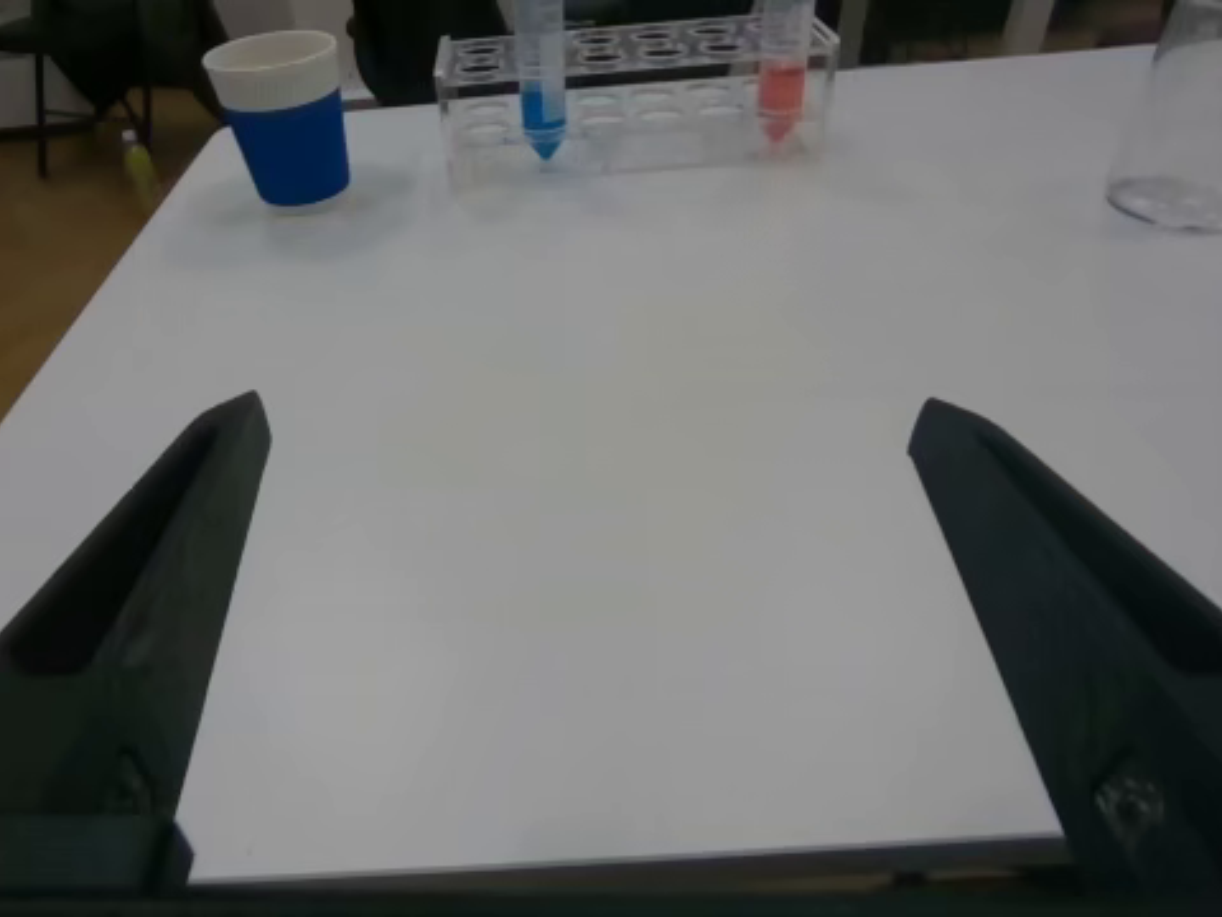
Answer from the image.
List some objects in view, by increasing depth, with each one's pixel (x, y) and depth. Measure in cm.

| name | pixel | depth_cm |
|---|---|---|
| blue and white cup | [278, 92] | 45.6 |
| test tube | [777, 44] | 48.0 |
| test tube | [533, 126] | 50.9 |
| clear plastic tube rack | [686, 92] | 62.4 |
| yellow bottle | [143, 179] | 218.1 |

